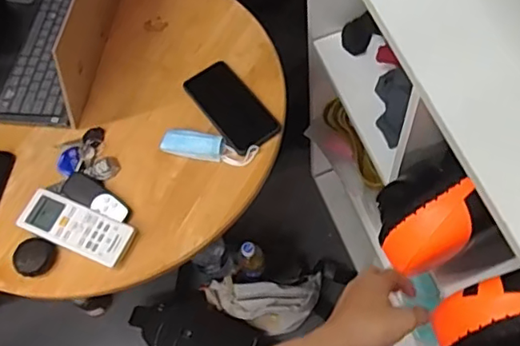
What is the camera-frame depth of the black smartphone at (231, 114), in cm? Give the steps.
Edges: (202, 69), (260, 146)
Actual size across the view ≈ 14.9 cm
Size in pixels = √((260 − 202)² + (146 − 69)²) = 96 px
Focal length ≈ 560 px
Distance from the camera = focal length × actual size / size in pixels = 560 × 14.9 / 96 = 86.9 cm
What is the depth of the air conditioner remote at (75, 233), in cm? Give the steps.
Edges: (26, 204), (127, 249)
Actual size across the view ≈ 15.2 cm
Size in pixels = √((127 − 26)² + (249 − 204)²) = 111 px
Distance from the camera = focal length × actual size / size in pixels = 560 × 15.2 / 111 = 76.7 cm
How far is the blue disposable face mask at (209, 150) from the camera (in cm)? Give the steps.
Edges: (162, 139), (255, 156)
Actual size across the view ≈ 14.1 cm
Size in pixels = √((255 − 162)² + (156 − 139)²) = 95 px
Distance from the camera = focal length × actual size / size in pixels = 560 × 14.1 / 95 = 83.1 cm
